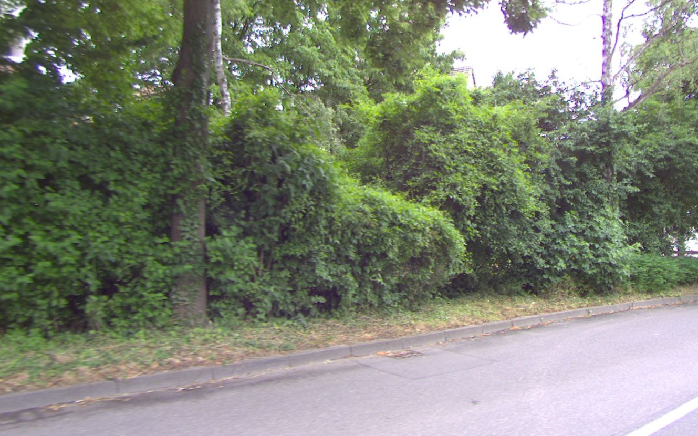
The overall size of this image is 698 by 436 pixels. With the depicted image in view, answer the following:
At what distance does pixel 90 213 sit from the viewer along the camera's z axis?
5816 mm

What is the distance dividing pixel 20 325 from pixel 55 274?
0.71 m

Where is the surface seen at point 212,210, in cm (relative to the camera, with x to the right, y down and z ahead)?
(-191, -10, 724)

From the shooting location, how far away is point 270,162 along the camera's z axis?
7.86 meters

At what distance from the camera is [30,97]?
5.14 meters

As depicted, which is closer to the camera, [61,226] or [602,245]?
[61,226]

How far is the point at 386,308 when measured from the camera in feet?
29.1

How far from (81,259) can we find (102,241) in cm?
29

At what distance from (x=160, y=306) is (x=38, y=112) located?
2.50m

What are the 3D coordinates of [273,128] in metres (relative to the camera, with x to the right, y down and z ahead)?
(-0.99, -1.12, 6.79)

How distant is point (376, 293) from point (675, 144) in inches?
430

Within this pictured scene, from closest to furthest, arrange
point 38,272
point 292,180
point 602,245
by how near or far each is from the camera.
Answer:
point 38,272 < point 292,180 < point 602,245

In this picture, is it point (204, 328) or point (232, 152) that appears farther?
point (232, 152)

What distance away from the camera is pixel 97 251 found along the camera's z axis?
5.71m

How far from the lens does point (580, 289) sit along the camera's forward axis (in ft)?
42.0

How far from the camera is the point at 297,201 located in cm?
751

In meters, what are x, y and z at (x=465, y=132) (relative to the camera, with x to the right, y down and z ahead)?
(2.31, -1.64, 10.47)

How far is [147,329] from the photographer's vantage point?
20.0 feet

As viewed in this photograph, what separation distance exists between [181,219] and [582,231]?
9.85 meters

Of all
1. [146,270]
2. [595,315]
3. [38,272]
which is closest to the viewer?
[38,272]

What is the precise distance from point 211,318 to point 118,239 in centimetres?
162

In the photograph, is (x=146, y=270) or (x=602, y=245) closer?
(x=146, y=270)

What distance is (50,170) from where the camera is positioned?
5.60m
